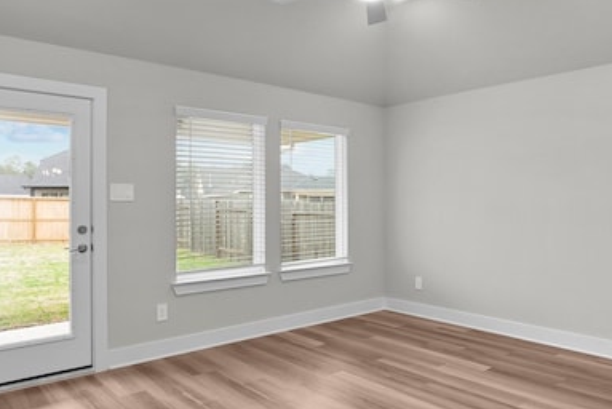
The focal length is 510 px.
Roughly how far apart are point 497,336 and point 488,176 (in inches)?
61.2

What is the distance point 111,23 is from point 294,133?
2.08m

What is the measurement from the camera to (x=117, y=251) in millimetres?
4176

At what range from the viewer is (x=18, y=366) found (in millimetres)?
3747

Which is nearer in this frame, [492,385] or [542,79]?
[492,385]

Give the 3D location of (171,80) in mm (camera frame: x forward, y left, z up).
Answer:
(4430, 1133, 1060)

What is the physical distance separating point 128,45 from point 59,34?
1.58ft

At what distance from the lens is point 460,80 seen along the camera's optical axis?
5038mm

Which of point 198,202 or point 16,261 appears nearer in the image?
point 16,261

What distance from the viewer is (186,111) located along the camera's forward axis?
449 centimetres

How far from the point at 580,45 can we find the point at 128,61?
3.69 meters

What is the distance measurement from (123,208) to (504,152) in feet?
11.5

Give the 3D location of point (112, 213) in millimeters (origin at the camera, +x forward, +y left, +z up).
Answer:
(4157, 1514, -67)

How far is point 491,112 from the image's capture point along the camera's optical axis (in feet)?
16.2

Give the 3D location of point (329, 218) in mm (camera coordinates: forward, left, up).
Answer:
(5749, -285, -152)

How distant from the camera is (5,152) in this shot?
3.68m

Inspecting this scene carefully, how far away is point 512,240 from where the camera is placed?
15.7ft

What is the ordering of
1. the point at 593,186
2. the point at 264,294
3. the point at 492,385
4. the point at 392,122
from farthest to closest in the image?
the point at 392,122 > the point at 264,294 > the point at 593,186 > the point at 492,385

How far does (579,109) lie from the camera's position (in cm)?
425

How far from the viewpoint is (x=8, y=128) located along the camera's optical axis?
370 cm

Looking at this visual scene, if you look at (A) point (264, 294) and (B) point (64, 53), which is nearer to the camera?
(B) point (64, 53)

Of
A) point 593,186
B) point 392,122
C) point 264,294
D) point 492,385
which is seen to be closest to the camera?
point 492,385

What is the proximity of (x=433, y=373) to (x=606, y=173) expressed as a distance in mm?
2189
